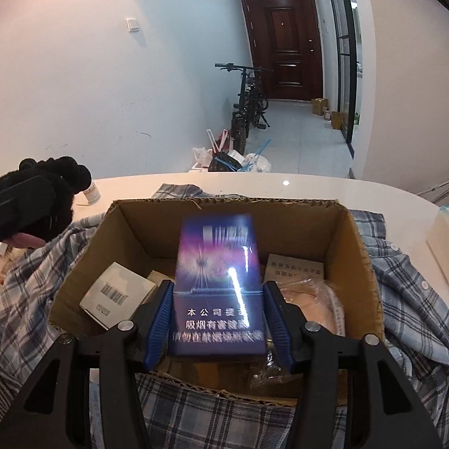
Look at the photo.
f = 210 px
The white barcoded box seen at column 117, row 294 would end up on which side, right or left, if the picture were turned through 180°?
Right

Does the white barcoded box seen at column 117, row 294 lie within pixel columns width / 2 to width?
No

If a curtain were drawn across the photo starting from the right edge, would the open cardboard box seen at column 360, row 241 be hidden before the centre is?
Yes

